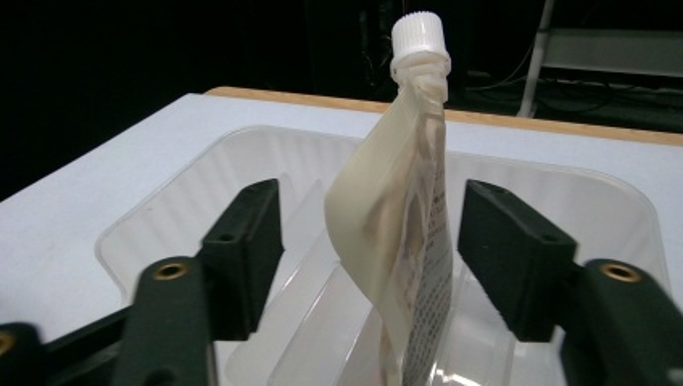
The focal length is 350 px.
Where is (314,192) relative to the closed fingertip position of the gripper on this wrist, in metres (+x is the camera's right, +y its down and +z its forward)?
(-0.025, -0.009, 0.115)

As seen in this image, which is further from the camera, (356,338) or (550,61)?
(550,61)

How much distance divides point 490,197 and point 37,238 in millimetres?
405

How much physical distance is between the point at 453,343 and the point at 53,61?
108.8cm

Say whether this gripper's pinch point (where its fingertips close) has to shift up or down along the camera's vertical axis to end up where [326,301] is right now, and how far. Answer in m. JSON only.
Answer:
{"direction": "down", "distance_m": 0.062}

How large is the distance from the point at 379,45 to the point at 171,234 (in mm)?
1785

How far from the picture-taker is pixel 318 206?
23.2cm

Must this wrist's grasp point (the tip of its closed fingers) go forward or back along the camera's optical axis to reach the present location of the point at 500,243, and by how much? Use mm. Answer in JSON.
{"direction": "back", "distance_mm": 26}

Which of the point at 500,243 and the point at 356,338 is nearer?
the point at 500,243

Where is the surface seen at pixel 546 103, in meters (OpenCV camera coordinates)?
(1.009, -0.441, 1.694)

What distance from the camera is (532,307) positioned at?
7.7 centimetres

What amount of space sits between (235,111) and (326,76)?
107.9cm

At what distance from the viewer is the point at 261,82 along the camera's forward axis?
143.8cm

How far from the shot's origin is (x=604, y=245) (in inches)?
6.32

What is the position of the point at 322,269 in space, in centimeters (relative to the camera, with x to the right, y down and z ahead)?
(-1.2, 5.3, 24.5)

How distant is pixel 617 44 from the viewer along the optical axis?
1252mm

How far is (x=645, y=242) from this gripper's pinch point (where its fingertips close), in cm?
11.0

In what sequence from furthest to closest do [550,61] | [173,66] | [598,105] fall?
[598,105] > [550,61] > [173,66]

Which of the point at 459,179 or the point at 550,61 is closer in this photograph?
the point at 459,179

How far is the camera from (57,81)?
2.837 feet

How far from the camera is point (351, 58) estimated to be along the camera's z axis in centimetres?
152.0

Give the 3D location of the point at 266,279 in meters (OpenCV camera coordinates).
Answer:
(-0.019, 0.022, 0.089)

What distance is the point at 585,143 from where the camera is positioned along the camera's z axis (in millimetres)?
321

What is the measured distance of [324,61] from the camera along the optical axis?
1.45 metres

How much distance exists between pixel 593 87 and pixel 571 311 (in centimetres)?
212.0

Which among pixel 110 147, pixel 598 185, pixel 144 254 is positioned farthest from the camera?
pixel 110 147

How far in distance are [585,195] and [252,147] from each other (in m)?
0.20
